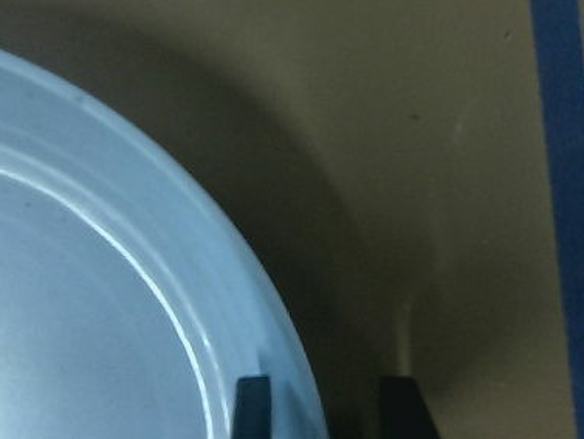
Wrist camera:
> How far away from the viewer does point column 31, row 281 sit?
about 157 mm
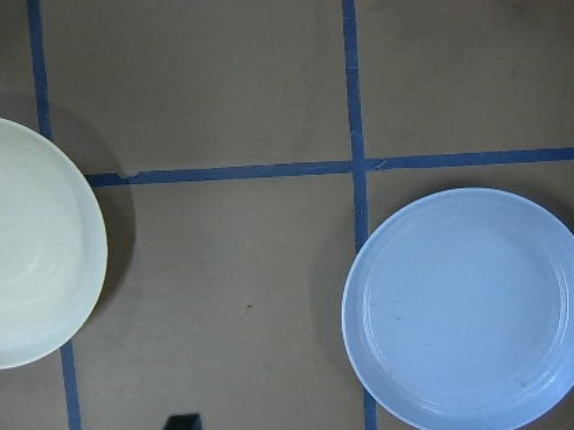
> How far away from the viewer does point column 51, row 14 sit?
about 499 mm
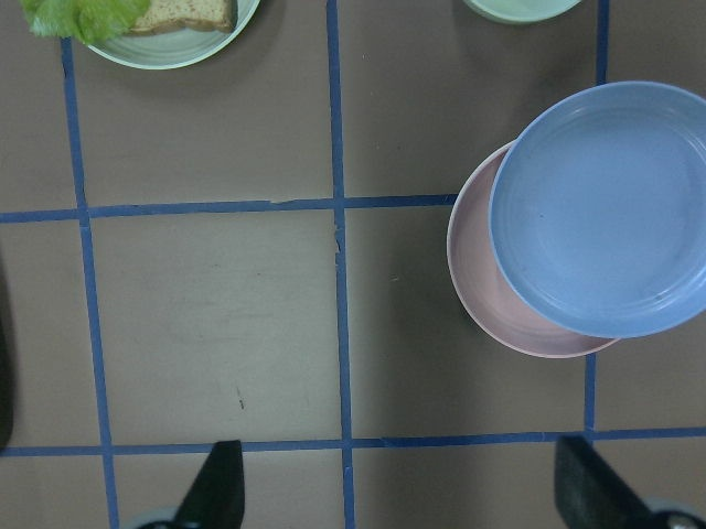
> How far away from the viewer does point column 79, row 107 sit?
about 463 mm
